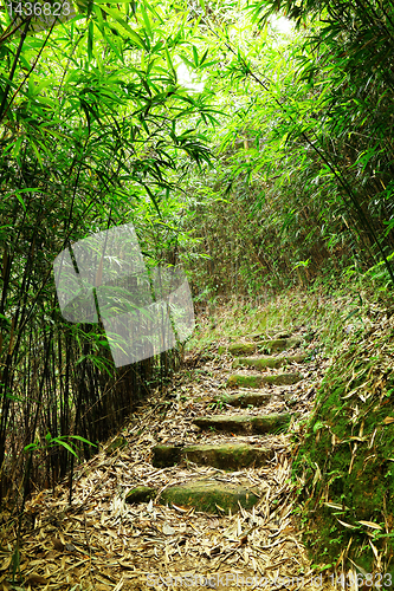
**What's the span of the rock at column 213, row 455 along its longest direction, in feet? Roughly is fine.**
3 feet

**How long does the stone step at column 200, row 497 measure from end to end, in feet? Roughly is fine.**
3 feet

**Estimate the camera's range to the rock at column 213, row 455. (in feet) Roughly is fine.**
10 feet

